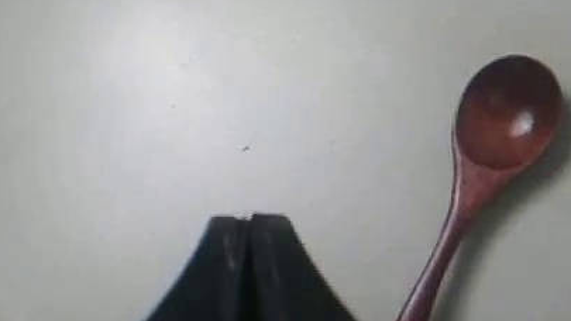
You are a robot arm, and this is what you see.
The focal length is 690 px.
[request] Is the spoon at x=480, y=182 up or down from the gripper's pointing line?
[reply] It's down in the gripper's frame.
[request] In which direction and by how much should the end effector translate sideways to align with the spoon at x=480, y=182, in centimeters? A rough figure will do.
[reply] Just about 9 cm to the right.
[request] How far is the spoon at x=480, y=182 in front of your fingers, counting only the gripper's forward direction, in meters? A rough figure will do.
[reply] About 0.14 m.
